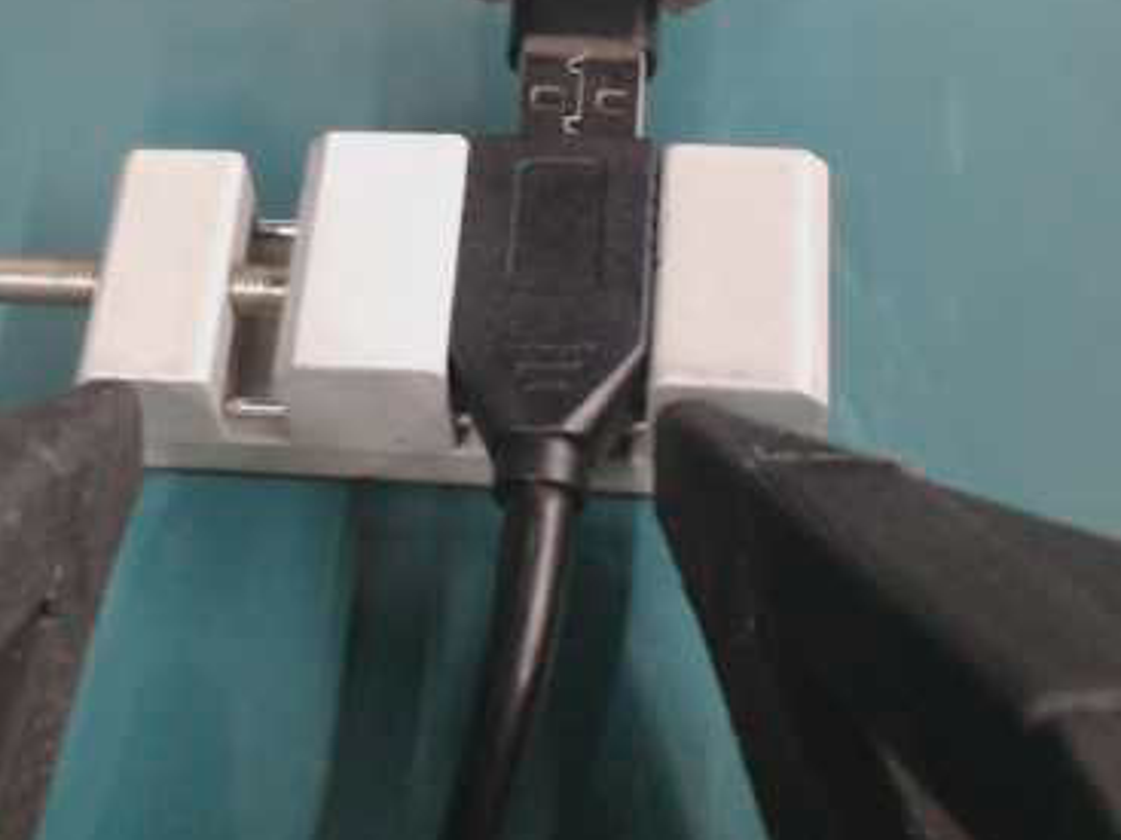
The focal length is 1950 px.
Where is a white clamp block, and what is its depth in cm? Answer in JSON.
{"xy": [181, 221], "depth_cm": 17.7}
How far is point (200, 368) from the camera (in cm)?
16.9
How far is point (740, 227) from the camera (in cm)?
16.8
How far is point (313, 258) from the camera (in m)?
0.171
